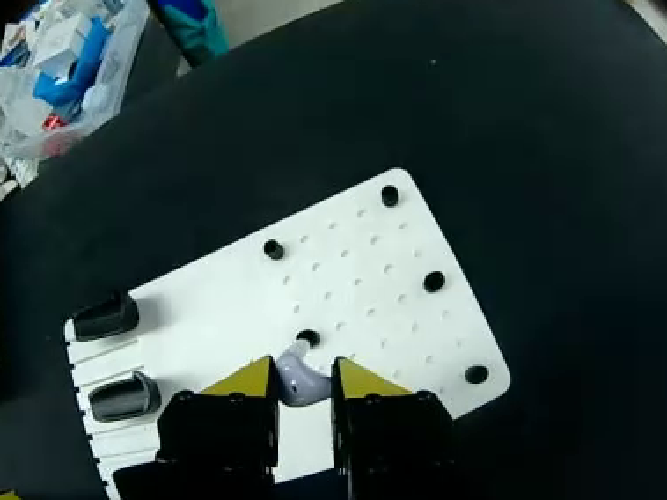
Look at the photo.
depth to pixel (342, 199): 24.1 centimeters
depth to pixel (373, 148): 25.6 centimeters
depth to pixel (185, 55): 106.8 centimeters
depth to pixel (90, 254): 27.4 centimeters
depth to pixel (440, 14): 28.5 centimeters
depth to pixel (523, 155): 23.5 centimeters
